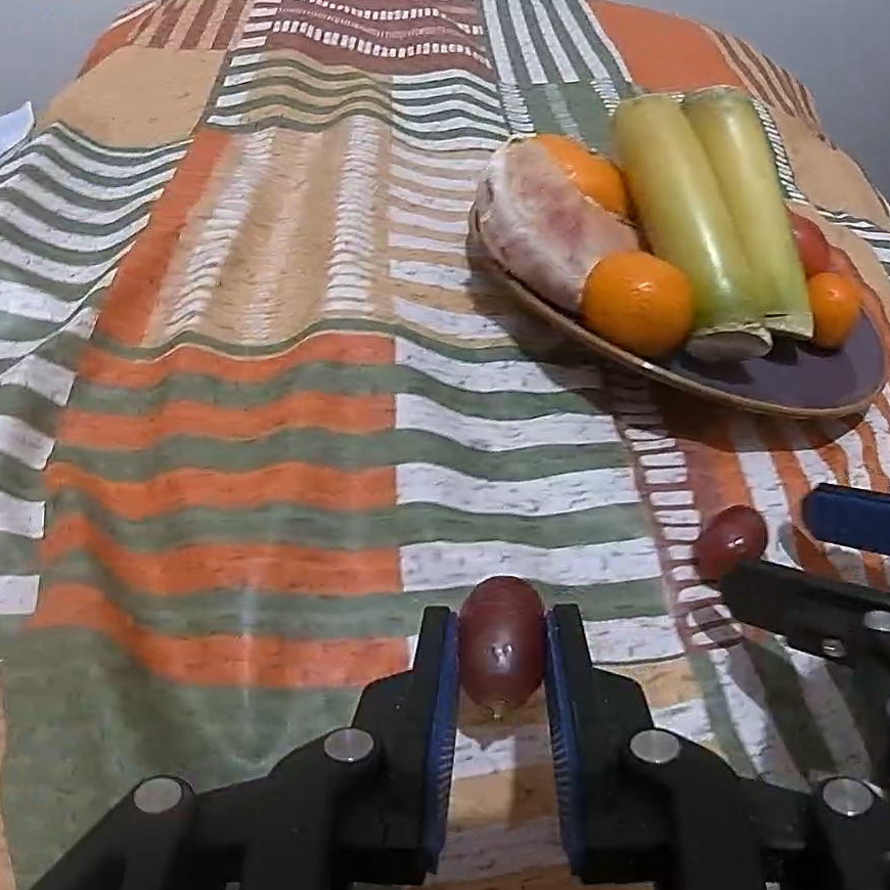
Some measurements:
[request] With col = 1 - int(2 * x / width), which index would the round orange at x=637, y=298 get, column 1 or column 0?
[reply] column 0
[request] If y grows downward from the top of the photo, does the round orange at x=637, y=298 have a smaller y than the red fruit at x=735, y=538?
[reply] yes
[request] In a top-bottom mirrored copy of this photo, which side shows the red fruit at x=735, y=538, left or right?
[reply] right
